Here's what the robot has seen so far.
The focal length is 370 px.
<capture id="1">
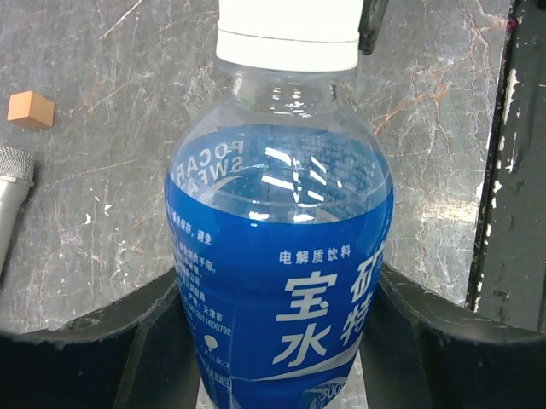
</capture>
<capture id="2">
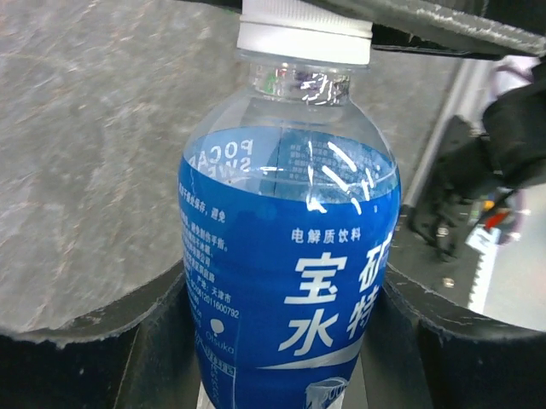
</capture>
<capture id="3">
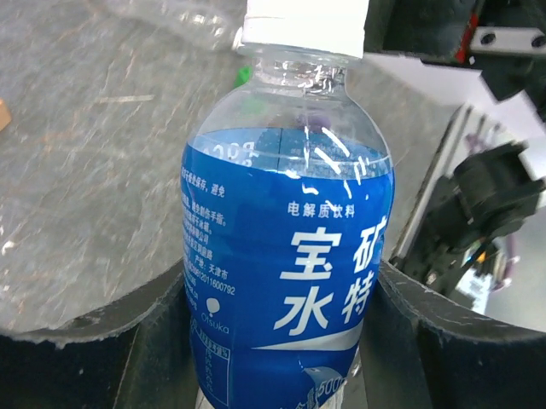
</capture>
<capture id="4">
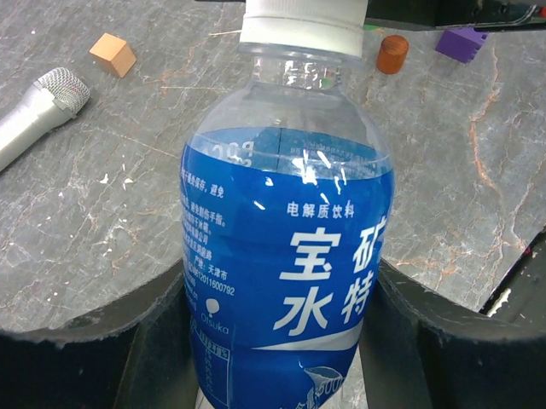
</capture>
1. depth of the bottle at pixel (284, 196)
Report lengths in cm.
7.6
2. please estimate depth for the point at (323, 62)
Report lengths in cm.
8.3
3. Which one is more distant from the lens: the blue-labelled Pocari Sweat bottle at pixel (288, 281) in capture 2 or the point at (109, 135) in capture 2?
point at (109, 135) in capture 2
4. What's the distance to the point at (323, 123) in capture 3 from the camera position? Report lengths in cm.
8.4
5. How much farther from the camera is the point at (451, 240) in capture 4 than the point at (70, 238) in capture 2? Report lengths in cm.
5.9
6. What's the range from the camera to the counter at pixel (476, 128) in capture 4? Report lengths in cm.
37.6
